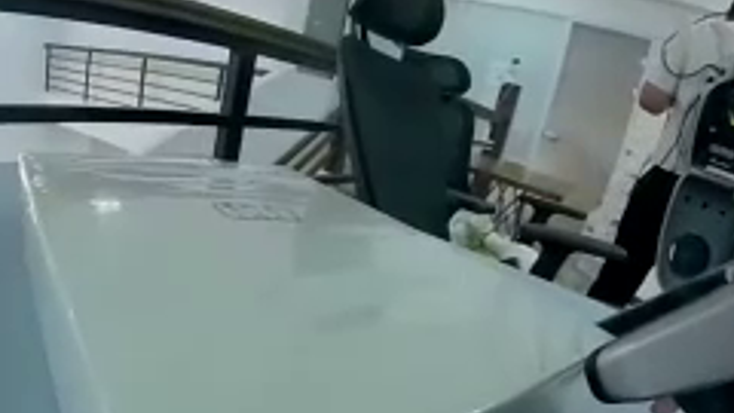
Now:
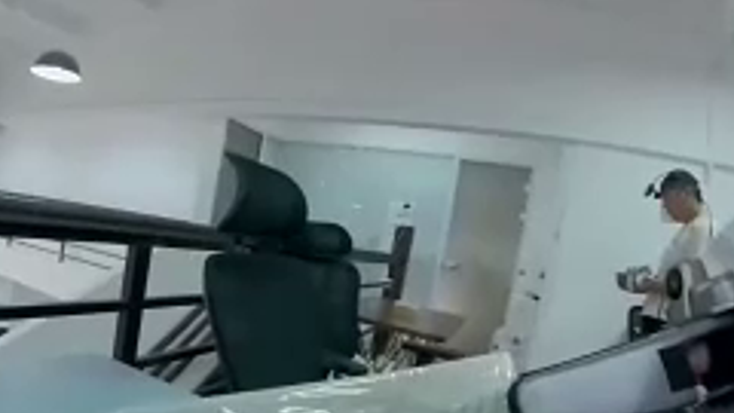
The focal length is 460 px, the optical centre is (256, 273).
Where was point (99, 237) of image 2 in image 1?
[195, 37]
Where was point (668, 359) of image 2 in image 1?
moved
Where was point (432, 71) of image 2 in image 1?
out of view
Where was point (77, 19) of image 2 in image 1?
out of view
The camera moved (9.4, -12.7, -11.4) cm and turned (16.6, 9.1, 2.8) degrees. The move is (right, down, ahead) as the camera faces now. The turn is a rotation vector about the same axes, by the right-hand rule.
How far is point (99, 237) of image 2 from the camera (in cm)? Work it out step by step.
In image 1: (195, 37)
Lens distortion: too large to triangulate
Depth ≈ 109.5 cm
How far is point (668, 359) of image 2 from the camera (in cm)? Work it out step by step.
In image 1: it moved, so can't triangulate
Depth ≈ 13.9 cm
